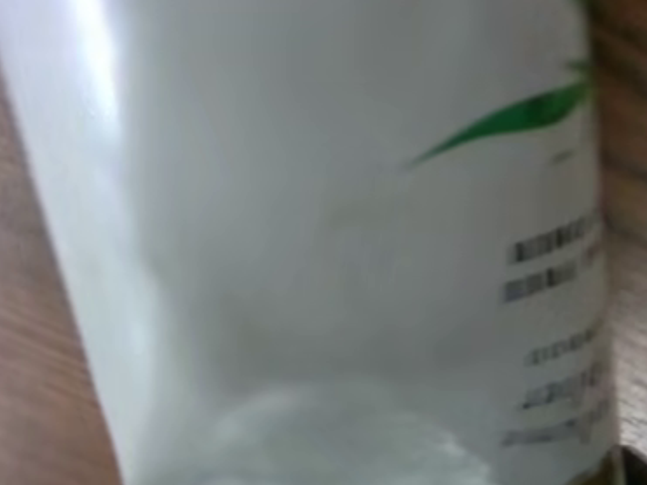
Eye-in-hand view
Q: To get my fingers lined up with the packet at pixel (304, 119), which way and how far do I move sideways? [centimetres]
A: 1.0 centimeters to the left, roughly.
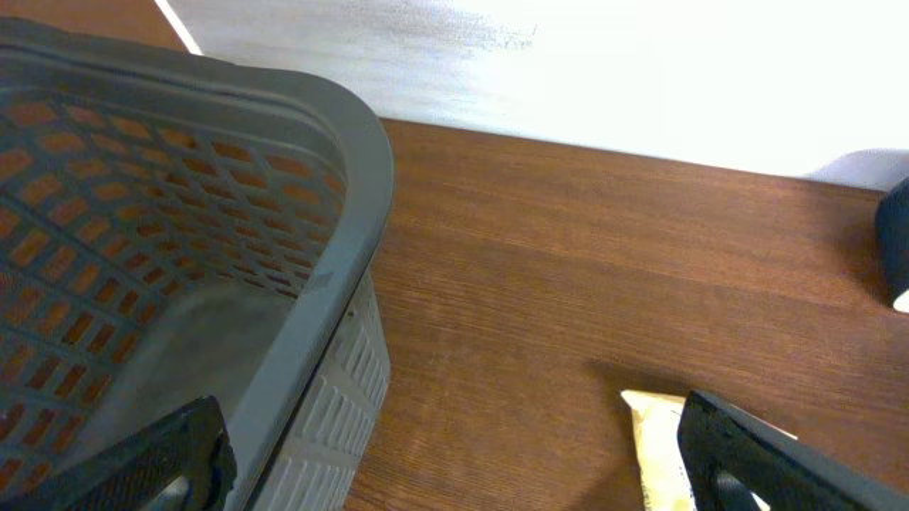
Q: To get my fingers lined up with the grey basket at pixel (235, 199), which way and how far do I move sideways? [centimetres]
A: 14.3 centimeters to the left, roughly.
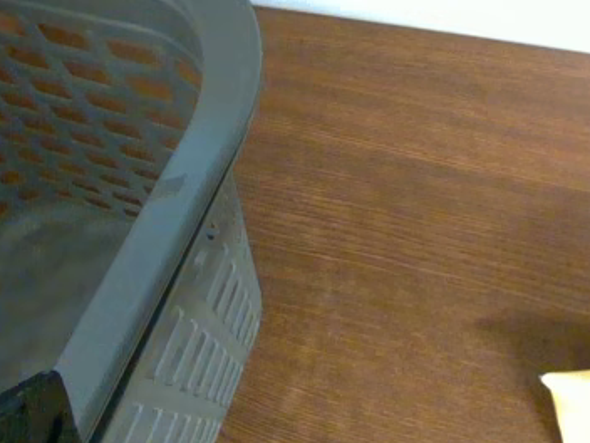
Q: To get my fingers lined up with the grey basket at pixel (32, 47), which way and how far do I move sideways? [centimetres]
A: 15.2 centimeters to the left, roughly.
